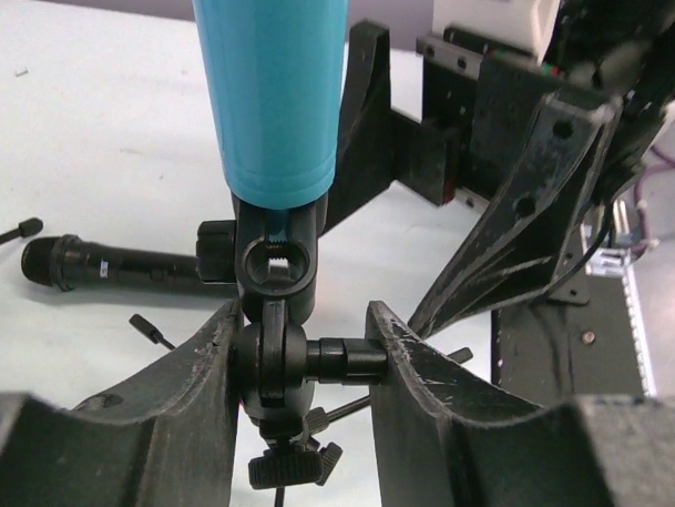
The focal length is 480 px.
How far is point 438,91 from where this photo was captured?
25.1 cm

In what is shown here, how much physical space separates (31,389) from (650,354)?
0.514 meters

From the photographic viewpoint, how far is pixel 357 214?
48.2 cm

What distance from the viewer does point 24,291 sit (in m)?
0.412

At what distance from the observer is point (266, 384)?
4.36 inches

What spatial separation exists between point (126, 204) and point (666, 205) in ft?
1.829

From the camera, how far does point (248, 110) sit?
108 mm

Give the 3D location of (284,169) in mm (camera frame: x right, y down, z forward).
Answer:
(-13, -21, 119)

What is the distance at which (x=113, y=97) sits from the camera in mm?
551

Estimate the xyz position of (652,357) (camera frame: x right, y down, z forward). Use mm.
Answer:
(268, 89, 417)

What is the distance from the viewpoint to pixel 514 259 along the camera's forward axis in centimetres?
22.5

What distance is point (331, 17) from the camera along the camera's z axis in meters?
0.099

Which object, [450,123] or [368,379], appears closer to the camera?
[368,379]

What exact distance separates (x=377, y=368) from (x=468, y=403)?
4.3 centimetres

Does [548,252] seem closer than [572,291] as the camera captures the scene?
Yes

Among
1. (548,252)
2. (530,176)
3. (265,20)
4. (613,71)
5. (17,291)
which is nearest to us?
(265,20)

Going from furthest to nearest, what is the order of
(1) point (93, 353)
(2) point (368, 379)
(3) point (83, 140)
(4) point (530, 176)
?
1. (3) point (83, 140)
2. (1) point (93, 353)
3. (4) point (530, 176)
4. (2) point (368, 379)

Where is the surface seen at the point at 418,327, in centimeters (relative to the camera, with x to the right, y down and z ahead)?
(3.6, 3.3, 21.7)

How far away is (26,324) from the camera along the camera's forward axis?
1.298 feet

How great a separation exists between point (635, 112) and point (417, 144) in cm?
17.5

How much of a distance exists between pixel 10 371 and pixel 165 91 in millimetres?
352

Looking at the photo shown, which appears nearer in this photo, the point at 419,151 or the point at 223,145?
the point at 223,145

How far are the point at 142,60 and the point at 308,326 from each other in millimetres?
419
